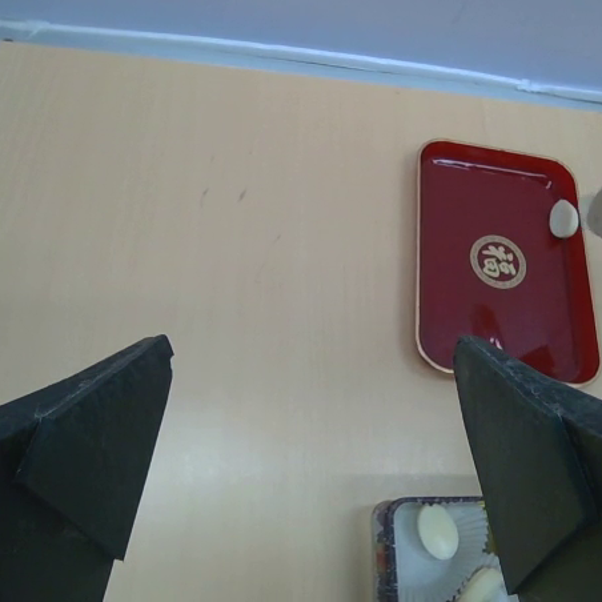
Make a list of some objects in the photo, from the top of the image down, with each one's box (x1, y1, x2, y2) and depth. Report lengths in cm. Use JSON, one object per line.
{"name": "red tray", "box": [417, 141, 601, 384], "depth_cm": 48.7}
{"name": "white oval object", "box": [549, 200, 579, 238], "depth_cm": 50.6}
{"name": "white oval object", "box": [417, 505, 459, 561], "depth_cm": 36.2}

